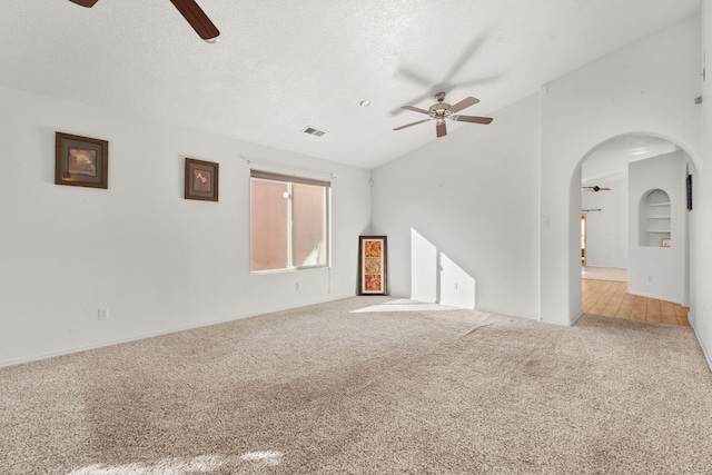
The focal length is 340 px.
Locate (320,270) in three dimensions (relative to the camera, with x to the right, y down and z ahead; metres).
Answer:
(-0.61, 0.58, 5.89)

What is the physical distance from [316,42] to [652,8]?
330 centimetres

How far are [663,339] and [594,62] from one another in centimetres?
331

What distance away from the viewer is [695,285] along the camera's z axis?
13.9 ft

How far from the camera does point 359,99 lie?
163 inches

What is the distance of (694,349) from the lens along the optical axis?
3.39 m

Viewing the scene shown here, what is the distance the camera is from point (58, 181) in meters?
3.28

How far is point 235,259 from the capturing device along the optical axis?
4.69 m

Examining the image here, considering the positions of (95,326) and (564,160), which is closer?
(95,326)

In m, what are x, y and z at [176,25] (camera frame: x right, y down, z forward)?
(-1.39, -1.65, 2.63)

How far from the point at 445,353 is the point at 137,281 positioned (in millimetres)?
3421

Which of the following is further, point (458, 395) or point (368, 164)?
point (368, 164)

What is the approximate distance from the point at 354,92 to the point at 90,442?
3.81 metres

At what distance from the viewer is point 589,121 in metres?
4.18

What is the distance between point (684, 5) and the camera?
3.31 meters

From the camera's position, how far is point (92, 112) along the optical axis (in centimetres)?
351

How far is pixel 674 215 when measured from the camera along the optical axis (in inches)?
228

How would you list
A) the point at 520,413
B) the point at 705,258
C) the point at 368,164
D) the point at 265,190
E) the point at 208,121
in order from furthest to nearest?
the point at 368,164
the point at 265,190
the point at 208,121
the point at 705,258
the point at 520,413

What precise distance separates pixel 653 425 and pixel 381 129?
4.31m

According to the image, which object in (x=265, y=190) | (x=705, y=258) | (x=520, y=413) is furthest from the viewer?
(x=265, y=190)

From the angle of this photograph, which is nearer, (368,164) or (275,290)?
(275,290)

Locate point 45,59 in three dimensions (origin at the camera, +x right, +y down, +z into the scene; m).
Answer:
(-2.57, -1.47, 2.80)

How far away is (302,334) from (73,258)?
245cm
